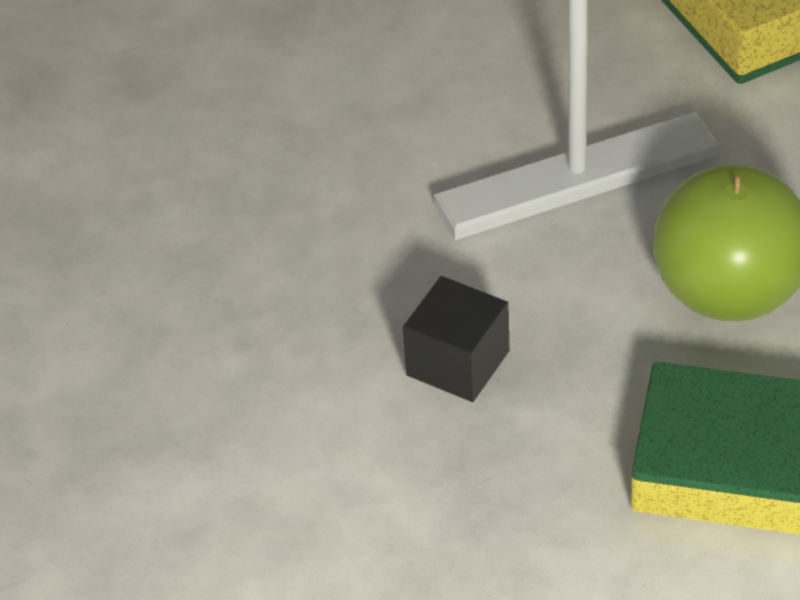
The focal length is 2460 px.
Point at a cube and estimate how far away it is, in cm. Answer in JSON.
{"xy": [456, 338], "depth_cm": 125.1}
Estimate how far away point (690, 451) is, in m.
1.205
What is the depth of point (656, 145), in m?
1.376
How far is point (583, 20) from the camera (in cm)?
128.2
